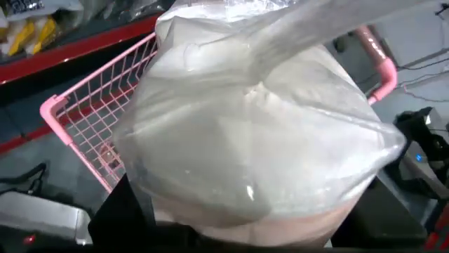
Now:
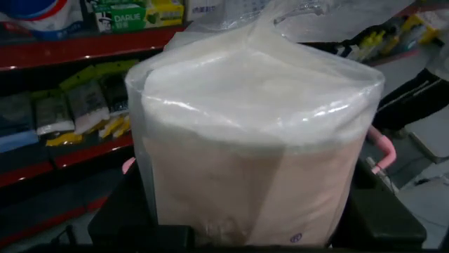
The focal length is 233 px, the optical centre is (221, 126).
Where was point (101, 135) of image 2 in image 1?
[5, 51]
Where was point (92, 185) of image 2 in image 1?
[25, 111]
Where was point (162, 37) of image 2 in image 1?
out of view
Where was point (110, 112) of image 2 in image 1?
[6, 14]
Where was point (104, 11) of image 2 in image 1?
out of view
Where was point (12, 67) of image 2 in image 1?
out of view
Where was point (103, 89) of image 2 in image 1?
out of view
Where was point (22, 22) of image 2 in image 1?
out of view
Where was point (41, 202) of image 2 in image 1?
out of view
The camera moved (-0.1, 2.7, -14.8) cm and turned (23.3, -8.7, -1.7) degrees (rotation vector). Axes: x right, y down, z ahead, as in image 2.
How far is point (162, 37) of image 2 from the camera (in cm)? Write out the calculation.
In image 1: out of view, so can't triangulate
Depth ≈ 55.1 cm
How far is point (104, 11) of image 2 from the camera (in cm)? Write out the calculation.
In image 1: out of view, so can't triangulate
Depth ≈ 46.5 cm
